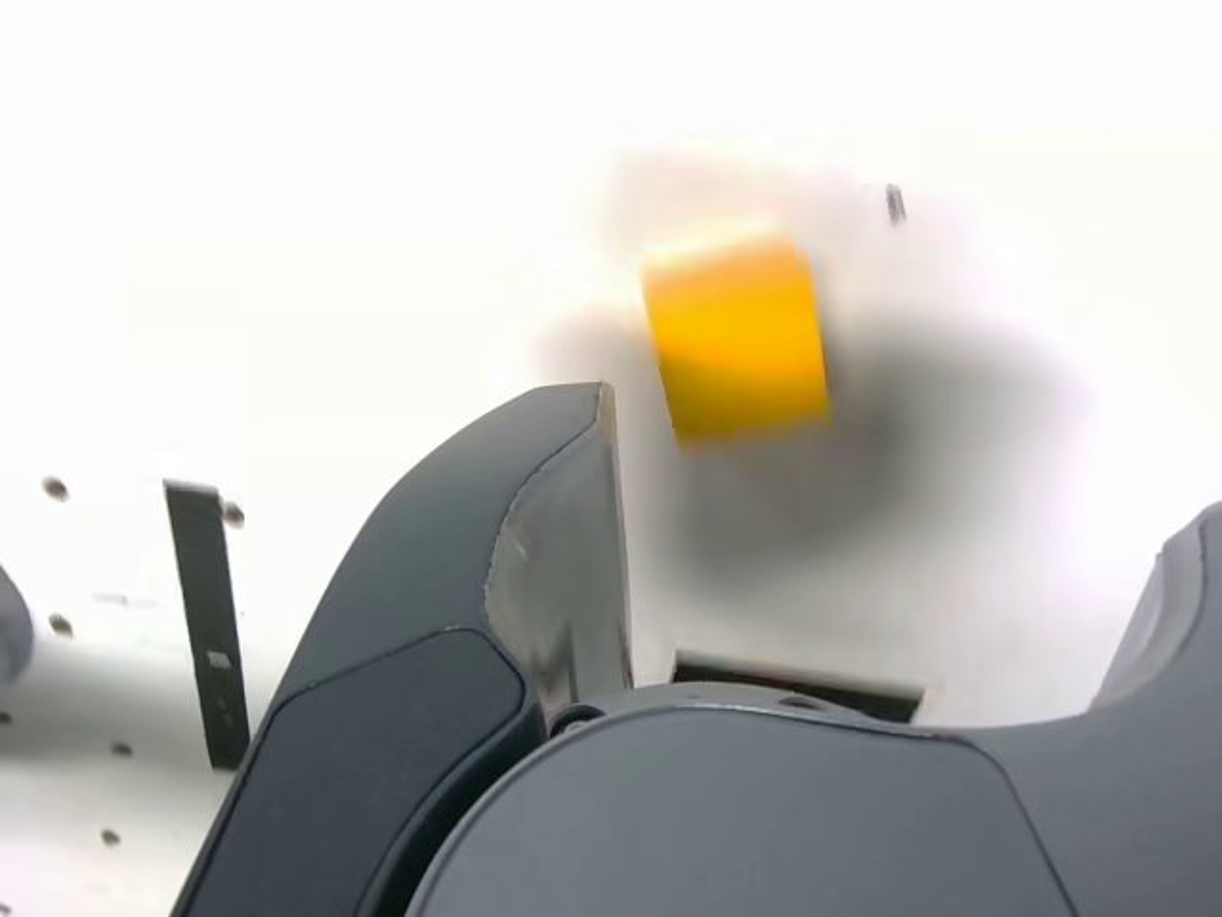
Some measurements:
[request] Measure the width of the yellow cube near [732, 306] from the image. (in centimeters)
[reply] Around 4 cm, I'd say.
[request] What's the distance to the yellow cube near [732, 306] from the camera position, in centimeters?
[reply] About 18 cm from the camera.
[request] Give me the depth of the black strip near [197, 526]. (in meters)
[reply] I'd say 0.27 m.
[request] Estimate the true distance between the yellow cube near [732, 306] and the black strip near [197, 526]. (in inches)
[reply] About 8 in, straight-line.
